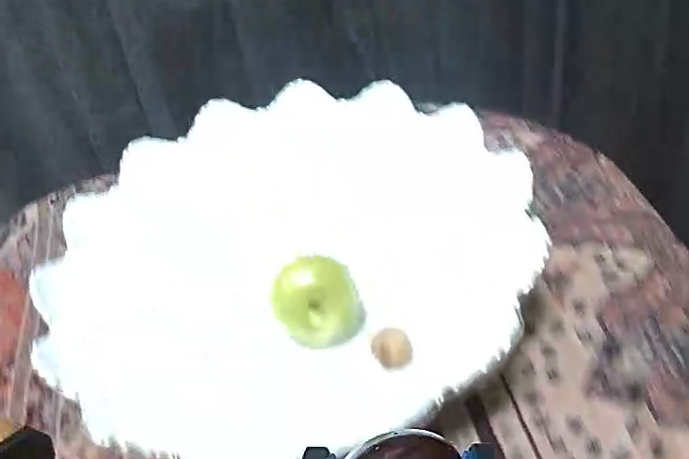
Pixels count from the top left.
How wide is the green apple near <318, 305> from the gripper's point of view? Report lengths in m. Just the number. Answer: 0.042
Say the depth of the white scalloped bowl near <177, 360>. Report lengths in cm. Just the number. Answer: 31.2
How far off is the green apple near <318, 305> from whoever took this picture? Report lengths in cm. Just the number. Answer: 28.9
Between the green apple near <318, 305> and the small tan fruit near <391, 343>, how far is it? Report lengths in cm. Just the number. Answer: 4.1
